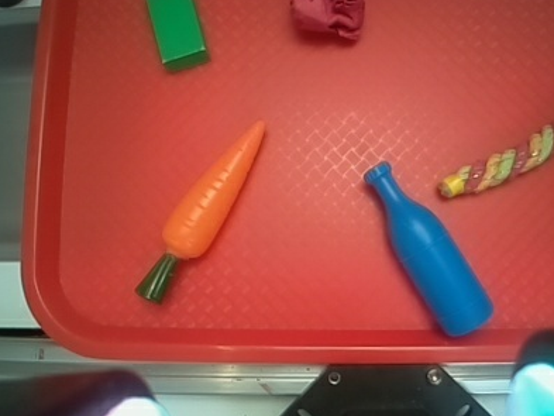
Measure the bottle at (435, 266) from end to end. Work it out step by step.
Physical size ≈ 12.2 cm
Edge pixels: (373, 167), (476, 331)
Apparent size = √((476 − 373)² + (331 − 167)²) = 194 px
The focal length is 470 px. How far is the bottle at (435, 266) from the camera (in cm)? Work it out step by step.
Depth = focal length × physical size ÷ apparent size = 470 × 12.2 ÷ 194 = 29.6 cm
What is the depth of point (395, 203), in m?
0.298
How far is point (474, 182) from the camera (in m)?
0.309
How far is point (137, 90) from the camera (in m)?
0.325
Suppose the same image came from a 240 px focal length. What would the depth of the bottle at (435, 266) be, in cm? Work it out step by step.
Depth = focal length × physical size ÷ apparent size = 240 × 12.2 ÷ 194 = 15.1 cm
